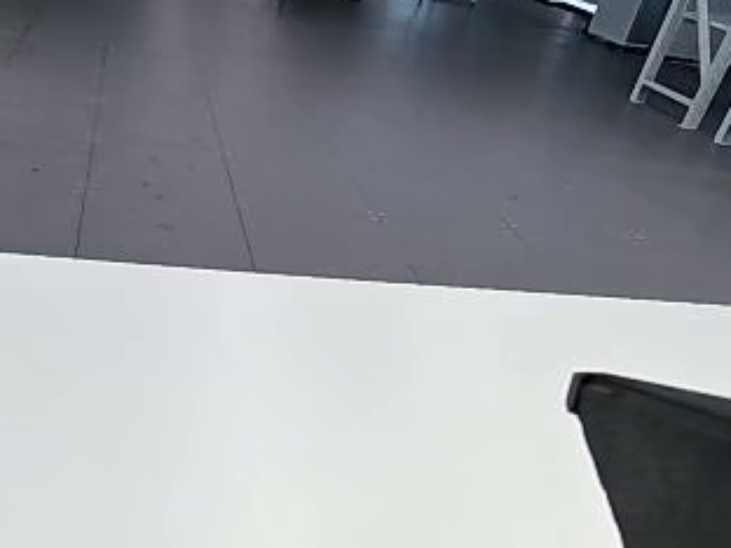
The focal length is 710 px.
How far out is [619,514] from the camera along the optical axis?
0.313ft

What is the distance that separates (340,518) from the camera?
261 mm

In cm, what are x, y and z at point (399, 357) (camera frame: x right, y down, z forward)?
(1.7, 4.3, 37.1)

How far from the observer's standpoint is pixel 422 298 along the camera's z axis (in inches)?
17.12

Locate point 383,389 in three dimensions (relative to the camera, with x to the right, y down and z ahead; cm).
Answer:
(0.8, 5.6, 34.3)

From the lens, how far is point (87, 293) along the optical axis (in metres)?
0.35

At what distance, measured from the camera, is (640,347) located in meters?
0.46

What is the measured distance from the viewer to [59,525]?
8.68 inches

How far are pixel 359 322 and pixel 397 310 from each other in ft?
0.10

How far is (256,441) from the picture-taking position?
28.6 cm

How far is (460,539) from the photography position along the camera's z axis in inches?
10.61

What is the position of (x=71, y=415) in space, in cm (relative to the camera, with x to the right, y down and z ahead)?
(-11.7, 5.7, 26.7)

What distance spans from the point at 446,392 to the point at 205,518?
0.494 ft

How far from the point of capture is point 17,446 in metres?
0.24
